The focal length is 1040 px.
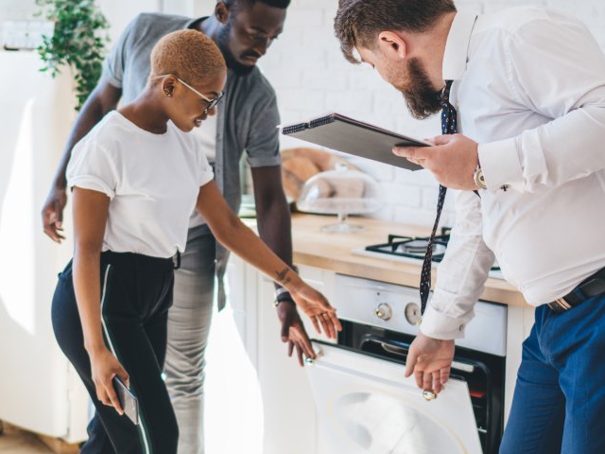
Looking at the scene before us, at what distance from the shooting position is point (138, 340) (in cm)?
232

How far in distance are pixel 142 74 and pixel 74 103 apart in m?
0.95

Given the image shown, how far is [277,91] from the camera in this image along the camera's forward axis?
375 centimetres

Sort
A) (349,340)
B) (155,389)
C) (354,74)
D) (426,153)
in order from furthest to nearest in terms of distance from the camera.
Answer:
1. (354,74)
2. (349,340)
3. (155,389)
4. (426,153)

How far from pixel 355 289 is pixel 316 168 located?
0.94m

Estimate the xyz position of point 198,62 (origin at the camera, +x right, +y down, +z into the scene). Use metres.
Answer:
(-0.22, -0.34, 2.20)

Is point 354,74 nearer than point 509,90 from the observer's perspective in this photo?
No

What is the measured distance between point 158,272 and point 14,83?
1499mm

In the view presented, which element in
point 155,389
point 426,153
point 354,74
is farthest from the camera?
point 354,74

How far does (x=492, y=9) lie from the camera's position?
3.05 m

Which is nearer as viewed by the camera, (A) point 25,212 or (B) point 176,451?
(B) point 176,451

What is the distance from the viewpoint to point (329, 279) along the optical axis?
278 cm

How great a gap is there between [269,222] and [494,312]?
679mm

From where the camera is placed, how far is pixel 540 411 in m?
1.92

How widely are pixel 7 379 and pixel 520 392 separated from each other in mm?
2325

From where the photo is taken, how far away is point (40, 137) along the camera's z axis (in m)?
3.50

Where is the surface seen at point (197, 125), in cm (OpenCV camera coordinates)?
(-23, -22, 230)

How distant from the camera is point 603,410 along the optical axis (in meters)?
1.74

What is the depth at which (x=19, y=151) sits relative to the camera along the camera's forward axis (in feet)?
11.7

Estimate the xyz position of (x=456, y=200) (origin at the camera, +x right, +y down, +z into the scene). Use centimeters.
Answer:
(31, -5, 208)

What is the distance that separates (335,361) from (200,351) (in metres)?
0.56

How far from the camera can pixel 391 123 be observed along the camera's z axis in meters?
3.37

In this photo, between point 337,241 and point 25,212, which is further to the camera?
point 25,212
